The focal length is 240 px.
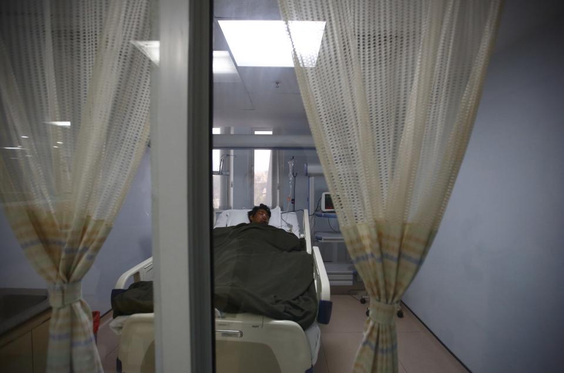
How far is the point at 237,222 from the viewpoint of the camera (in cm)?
250

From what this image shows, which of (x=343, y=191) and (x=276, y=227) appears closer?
(x=343, y=191)

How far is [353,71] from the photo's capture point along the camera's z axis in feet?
2.12

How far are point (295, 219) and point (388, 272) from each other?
1.94 meters

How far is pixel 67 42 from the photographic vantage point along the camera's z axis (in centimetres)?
78

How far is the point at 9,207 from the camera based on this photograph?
2.67ft

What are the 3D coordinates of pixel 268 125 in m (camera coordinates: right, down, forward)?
(-0.13, -0.59, 2.32)

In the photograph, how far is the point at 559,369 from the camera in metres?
0.98

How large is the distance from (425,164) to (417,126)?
0.35ft

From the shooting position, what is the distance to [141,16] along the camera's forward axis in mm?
733

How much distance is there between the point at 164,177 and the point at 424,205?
70 cm

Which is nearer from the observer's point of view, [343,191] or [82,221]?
[343,191]

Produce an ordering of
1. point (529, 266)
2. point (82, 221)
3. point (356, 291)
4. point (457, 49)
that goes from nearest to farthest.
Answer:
1. point (457, 49)
2. point (82, 221)
3. point (529, 266)
4. point (356, 291)

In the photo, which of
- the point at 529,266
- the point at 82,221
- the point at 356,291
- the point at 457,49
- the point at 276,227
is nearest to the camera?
the point at 457,49

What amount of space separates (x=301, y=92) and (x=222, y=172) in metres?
1.61

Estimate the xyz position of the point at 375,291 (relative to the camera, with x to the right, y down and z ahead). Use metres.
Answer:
(0.26, 0.29, 0.67)

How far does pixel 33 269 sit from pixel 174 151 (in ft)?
2.47

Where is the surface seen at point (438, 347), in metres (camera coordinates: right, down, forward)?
(0.98, 1.01, 1.50)

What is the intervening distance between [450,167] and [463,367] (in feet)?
4.71

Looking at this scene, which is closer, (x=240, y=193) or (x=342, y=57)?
(x=342, y=57)

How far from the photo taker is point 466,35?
2.09ft

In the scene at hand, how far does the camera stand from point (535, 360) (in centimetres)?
106

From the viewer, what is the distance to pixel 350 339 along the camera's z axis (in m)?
1.68
